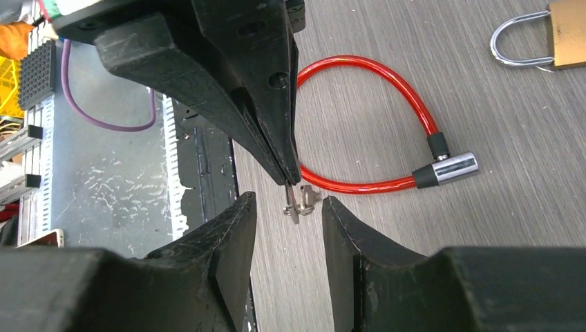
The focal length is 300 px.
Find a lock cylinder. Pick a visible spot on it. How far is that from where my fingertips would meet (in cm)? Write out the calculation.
Where the fingertips would meet: at (288, 200), depth ~ 14.9 cm
Lock cylinder: at (446, 171), depth ~ 29.8 cm
Ahead = object depth - fingertip depth = 29.8 - 14.9 = 14.9 cm
Right of the fingertips ~ 15.5 cm
Down from the fingertips ~ -1.3 cm
Total distance = sqrt(ahead**2 + right**2 + down**2) = sqrt(14.9**2 + 15.5**2 + (-1.3)**2) = 21.5 cm
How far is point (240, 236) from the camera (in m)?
0.10
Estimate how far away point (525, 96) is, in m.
0.30
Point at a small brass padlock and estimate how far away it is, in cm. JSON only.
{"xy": [570, 25], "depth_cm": 27.7}
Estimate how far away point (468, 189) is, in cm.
30.7
